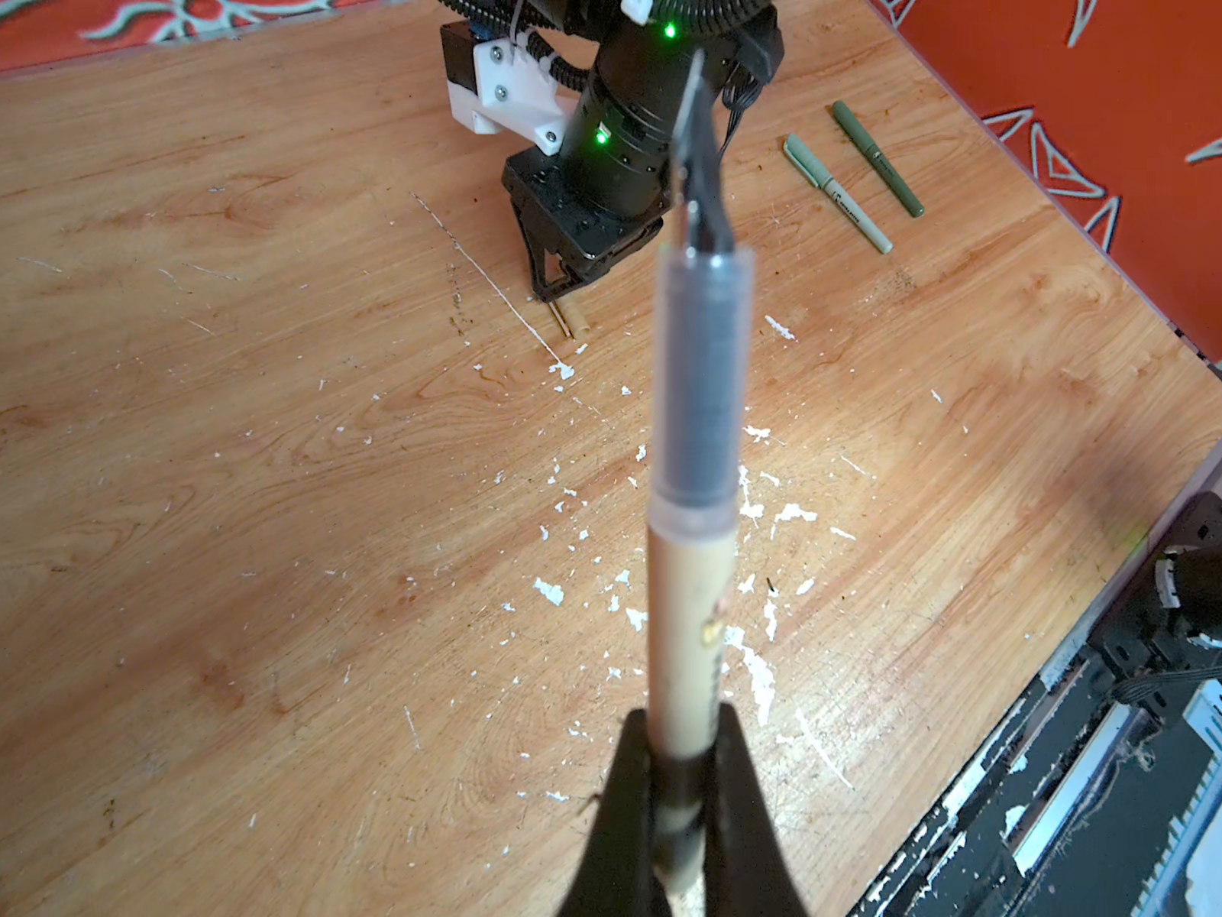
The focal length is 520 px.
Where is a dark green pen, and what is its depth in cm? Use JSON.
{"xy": [877, 159], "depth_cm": 50.3}
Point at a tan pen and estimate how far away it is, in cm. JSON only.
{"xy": [690, 620], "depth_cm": 6.6}
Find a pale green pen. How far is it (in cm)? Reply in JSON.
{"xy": [839, 196], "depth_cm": 47.2}
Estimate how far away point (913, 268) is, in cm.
47.0
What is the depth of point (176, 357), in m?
0.313
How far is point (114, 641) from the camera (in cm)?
26.0
